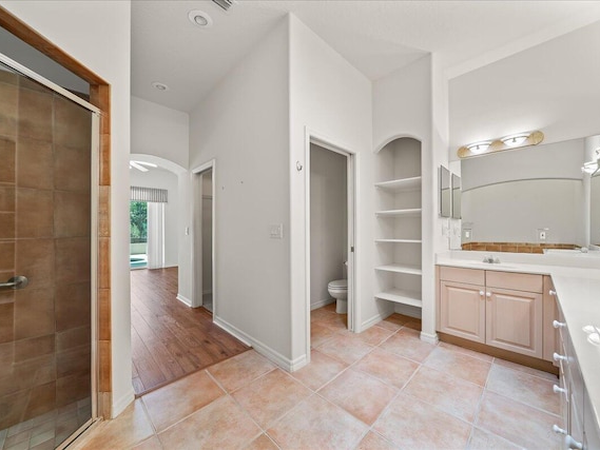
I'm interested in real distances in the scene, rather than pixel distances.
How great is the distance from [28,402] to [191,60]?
10.1 feet

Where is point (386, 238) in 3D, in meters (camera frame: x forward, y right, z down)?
(3.11, 1.13, 0.18)

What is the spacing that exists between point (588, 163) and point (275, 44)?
3028 mm

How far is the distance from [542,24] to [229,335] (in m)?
4.28

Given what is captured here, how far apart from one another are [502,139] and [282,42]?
2429mm

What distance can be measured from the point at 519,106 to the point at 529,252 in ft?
4.88

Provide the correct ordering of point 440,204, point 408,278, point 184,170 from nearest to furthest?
point 440,204, point 408,278, point 184,170

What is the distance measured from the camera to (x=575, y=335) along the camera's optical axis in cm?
78

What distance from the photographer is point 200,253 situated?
3822mm

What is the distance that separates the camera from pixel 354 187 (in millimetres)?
2740

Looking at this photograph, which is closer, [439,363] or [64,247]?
[64,247]

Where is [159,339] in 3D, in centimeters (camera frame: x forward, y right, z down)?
(268, -148, 122)

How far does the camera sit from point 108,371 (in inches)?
63.3

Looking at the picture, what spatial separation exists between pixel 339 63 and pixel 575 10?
199 centimetres

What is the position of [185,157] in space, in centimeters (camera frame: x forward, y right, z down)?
(382, -173, -103)

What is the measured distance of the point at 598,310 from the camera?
1000 millimetres

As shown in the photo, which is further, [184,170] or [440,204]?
[184,170]

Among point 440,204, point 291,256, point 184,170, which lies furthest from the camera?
point 184,170

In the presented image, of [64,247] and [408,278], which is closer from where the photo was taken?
[64,247]

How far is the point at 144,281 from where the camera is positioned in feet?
18.2

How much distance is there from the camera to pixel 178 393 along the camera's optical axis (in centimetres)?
183

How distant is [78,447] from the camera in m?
1.40

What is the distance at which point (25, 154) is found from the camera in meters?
1.50
